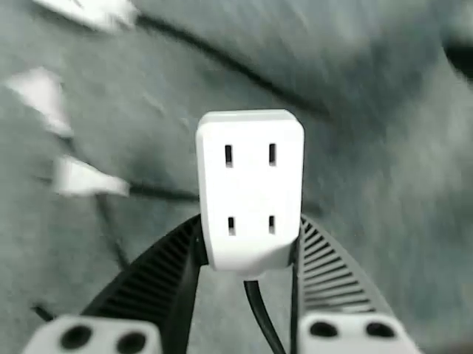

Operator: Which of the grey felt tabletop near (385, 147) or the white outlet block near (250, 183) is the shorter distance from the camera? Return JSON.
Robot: {"estimate": "white outlet block"}
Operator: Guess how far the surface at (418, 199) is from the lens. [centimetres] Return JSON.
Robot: {"estimate_cm": 20.7}
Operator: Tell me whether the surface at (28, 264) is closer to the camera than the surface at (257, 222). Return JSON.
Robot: {"estimate": false}
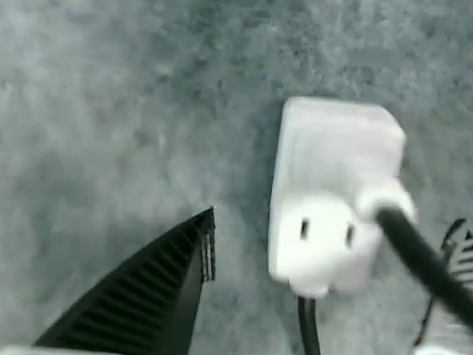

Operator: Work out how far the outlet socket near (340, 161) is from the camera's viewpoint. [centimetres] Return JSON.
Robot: {"estimate_cm": 11.1}
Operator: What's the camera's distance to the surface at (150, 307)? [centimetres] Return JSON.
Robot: {"estimate_cm": 9.5}
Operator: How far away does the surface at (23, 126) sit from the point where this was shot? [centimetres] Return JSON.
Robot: {"estimate_cm": 13.6}
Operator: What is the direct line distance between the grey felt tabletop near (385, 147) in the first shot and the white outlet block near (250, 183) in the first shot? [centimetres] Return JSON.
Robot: {"estimate_cm": 12.8}
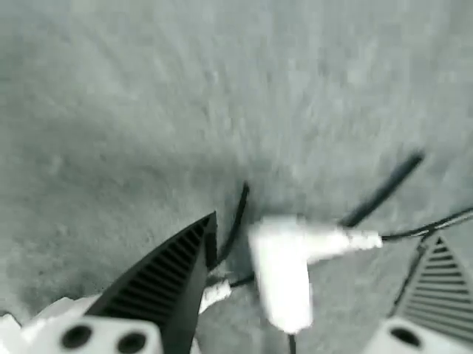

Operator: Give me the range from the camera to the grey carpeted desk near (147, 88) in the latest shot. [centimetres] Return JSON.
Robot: {"estimate_cm": 18.2}
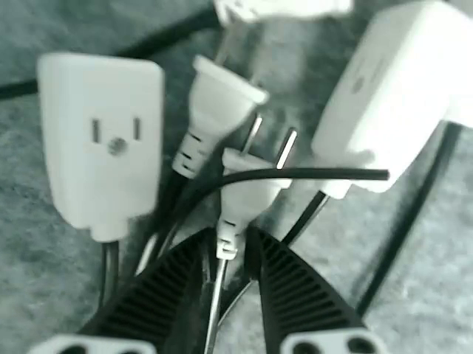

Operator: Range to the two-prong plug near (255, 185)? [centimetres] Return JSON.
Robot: {"estimate_cm": 11.6}
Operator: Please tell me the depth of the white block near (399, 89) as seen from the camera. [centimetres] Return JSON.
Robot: {"estimate_cm": 9.0}
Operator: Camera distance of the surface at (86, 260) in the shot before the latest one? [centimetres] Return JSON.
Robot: {"estimate_cm": 22.0}
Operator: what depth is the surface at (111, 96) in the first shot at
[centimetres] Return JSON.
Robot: {"estimate_cm": 20.5}
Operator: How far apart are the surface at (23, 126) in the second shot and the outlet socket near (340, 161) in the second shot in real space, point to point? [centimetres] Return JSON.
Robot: {"estimate_cm": 9.4}
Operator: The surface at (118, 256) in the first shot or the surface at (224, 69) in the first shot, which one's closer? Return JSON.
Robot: {"estimate": "surface at (224, 69) in the first shot"}
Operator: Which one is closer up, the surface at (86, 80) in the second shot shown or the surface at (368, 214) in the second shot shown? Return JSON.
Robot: {"estimate": "surface at (368, 214) in the second shot shown"}
